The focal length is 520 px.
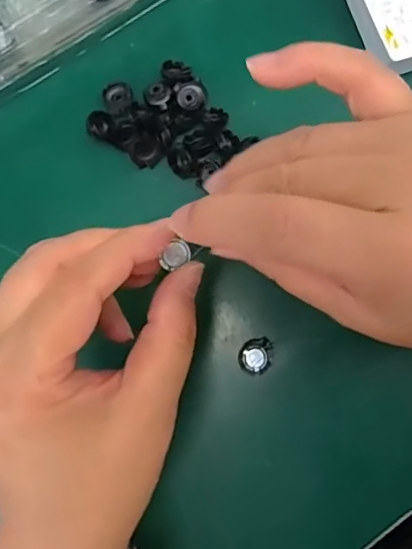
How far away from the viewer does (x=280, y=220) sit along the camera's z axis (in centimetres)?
13.7

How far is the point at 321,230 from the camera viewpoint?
5.34 inches

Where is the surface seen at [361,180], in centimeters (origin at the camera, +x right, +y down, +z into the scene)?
(4.6, -2.8, 14.5)

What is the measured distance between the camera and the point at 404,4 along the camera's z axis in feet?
0.865

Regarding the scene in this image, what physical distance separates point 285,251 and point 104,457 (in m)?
0.090

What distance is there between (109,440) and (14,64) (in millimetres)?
209

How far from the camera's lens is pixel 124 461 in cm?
18.4

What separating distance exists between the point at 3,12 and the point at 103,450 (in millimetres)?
227

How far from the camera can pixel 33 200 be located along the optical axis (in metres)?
0.285

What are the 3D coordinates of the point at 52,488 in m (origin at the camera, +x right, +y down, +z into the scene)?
(-0.044, 0.061, 0.172)

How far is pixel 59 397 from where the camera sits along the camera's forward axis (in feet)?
0.549

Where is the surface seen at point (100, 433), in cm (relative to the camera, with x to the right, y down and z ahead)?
(-3.1, 4.7, 17.6)

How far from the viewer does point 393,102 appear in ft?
0.513

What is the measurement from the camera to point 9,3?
10.62 inches

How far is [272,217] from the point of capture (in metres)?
0.138
